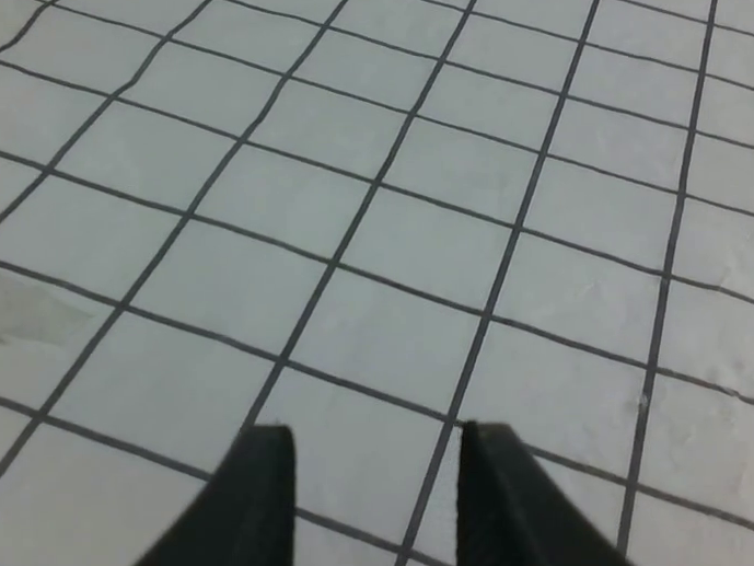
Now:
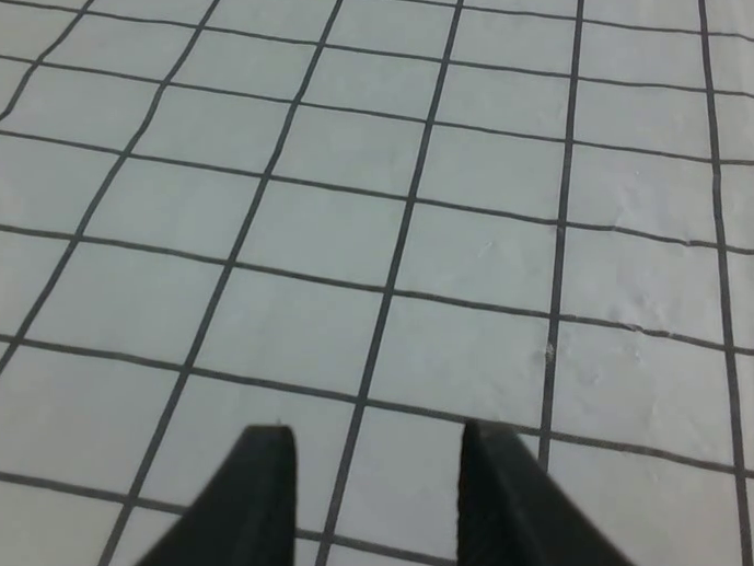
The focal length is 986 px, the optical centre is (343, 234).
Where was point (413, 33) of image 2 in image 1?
[533, 62]
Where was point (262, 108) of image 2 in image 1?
[378, 115]
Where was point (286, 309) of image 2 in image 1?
[384, 317]
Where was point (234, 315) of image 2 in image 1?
[333, 315]
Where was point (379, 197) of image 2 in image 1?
[485, 220]
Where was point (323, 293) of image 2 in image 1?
[422, 308]
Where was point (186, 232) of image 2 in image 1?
[293, 226]
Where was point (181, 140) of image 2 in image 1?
[297, 135]
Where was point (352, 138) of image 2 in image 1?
[464, 158]
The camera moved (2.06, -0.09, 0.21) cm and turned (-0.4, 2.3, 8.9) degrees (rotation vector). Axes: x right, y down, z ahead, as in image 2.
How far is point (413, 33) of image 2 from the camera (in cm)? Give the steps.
Match in image 1: (533, 62)
Lens distortion: small
Corrected for the turn = (533, 62) rotated by (0.4, -2.3, -8.9) degrees = (463, 32)
Parallax in x = 463 - 413 = 50 px
Pixels from centre = 463 - 343 = 120 px
Depth = (focal length × move right - pixels from centre × move ahead) / parallax = (986 × 2.06 - 120 × 0.21) / 50 = (2031.16 - 25.2) / 50 = 2005.96 / 50 = 40.1 cm
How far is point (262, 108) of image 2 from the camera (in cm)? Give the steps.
Match in image 1: (378, 115)
Lens distortion: small
Corrected for the turn = (378, 115) rotated by (0.4, -2.3, -8.9) degrees = (319, 107)
Parallax in x = 319 - 262 = 57 px
Pixels from centre = 319 - 343 = -24 px
Depth = (focal length × move right - pixels from centre × move ahead) / parallax = (986 × 2.06 - (-24) × 0.21) / 57 = (2031.16 - (-5.04)) / 57 = 2036.2 / 57 = 35.7 cm
